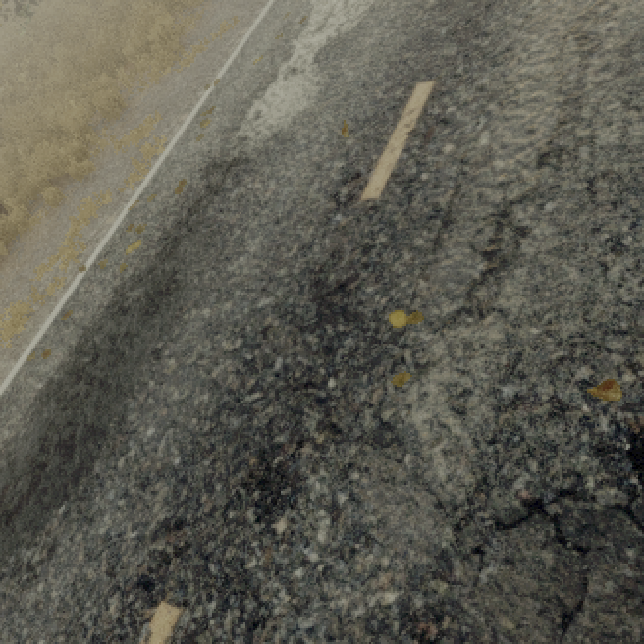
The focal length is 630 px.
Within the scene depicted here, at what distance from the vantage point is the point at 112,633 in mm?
3744

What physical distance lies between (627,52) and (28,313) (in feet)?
21.5

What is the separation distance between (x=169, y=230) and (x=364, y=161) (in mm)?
2249

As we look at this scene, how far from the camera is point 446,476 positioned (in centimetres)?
357

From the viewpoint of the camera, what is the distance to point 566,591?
3.02m

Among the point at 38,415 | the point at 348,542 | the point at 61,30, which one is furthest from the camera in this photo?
the point at 61,30

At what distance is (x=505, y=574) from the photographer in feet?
10.3

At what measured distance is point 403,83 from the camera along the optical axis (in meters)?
6.29

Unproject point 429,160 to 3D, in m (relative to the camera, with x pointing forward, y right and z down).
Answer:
(5.37, 0.83, -1.31)

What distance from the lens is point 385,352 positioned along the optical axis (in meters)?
4.28

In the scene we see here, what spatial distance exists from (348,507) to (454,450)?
68 centimetres

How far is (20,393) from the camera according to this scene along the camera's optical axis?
6069 mm

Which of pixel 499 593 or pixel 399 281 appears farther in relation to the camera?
pixel 399 281

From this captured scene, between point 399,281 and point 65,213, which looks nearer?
point 399,281

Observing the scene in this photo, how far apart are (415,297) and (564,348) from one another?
1.04 meters

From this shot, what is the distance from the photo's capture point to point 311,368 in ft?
14.6

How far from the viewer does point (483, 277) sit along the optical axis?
435cm

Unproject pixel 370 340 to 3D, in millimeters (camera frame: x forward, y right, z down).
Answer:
(4404, 298, 133)

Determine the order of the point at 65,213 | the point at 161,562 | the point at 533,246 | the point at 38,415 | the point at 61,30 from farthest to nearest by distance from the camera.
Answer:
the point at 61,30 > the point at 65,213 > the point at 38,415 > the point at 533,246 > the point at 161,562

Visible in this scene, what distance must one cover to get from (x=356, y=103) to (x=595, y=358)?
3.83 m

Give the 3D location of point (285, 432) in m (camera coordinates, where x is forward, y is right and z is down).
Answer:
(4.19, -0.26, 0.74)

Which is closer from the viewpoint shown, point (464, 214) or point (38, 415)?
point (464, 214)

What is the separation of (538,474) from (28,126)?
1132cm
